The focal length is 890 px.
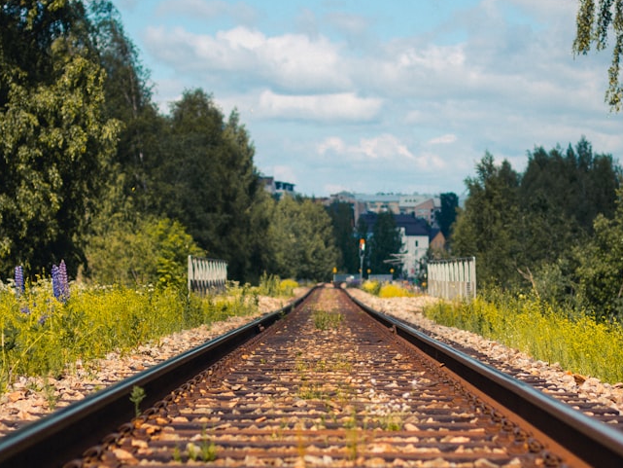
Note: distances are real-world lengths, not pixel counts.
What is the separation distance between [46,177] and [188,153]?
1279 inches

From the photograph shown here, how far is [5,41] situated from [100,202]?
50.3 feet

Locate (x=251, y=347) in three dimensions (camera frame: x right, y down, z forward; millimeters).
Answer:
(-909, 1717, 13380)

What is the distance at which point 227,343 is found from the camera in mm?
12602

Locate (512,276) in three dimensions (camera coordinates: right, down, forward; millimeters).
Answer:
(8637, 1841, 38157)

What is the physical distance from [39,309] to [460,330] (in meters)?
10.4

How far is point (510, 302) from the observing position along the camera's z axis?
63.2ft

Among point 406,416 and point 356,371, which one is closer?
point 406,416

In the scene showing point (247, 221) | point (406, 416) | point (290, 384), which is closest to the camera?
point (406, 416)

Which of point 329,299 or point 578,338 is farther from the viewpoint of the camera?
point 329,299

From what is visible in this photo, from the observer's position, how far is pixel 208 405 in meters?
7.32

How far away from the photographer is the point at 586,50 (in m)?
18.4

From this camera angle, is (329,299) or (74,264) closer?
(74,264)

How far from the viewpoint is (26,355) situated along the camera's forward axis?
369 inches

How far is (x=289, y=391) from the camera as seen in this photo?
8159mm

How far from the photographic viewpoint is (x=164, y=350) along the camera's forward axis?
42.3 ft

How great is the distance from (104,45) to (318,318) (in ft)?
121

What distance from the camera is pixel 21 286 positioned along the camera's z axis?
1178 cm

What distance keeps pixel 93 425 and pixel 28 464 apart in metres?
1.22

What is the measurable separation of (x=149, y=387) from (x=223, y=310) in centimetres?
1754

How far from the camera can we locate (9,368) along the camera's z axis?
29.1 feet

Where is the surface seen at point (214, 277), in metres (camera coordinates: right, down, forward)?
(-4.06, 1.83, 37.09)

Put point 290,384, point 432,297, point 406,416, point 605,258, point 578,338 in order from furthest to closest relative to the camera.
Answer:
point 432,297, point 605,258, point 578,338, point 290,384, point 406,416
